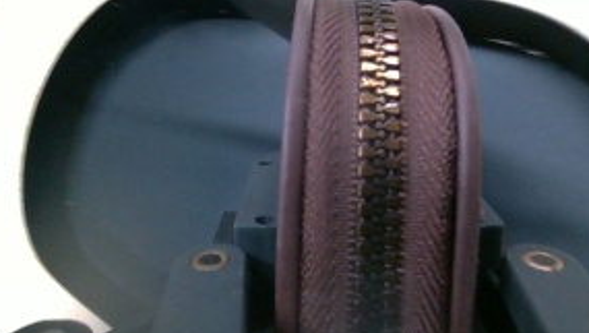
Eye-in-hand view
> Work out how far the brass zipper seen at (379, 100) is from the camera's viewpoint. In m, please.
approximately 0.066 m
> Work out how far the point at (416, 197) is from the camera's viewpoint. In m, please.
approximately 0.066 m
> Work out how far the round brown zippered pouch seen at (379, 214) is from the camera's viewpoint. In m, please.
approximately 0.066 m
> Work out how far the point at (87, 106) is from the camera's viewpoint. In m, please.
approximately 0.269 m
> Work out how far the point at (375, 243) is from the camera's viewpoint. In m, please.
approximately 0.067 m
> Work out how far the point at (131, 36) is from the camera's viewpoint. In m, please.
approximately 0.257 m
